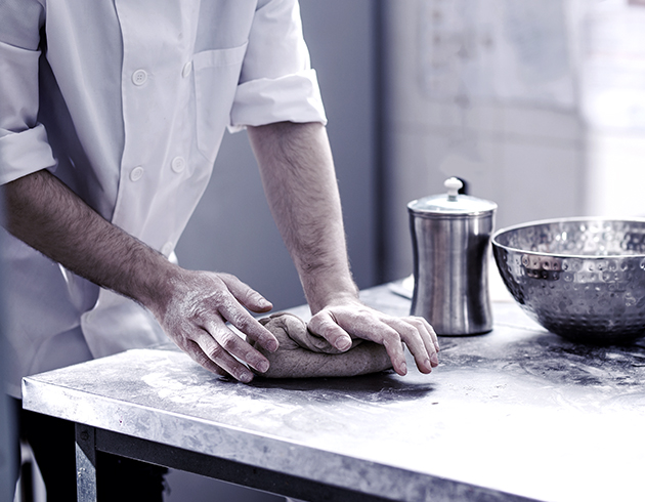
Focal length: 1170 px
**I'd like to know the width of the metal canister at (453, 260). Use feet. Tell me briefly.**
Roughly 0.3 ft.

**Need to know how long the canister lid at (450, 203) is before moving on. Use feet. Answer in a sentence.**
That's around 0.4 ft.

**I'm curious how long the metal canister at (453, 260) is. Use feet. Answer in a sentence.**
I'd say 0.7 ft.

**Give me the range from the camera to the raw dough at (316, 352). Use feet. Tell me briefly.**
Close to 4.6 ft.

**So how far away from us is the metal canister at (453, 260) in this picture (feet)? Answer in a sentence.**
The metal canister at (453, 260) sits about 5.2 ft away.

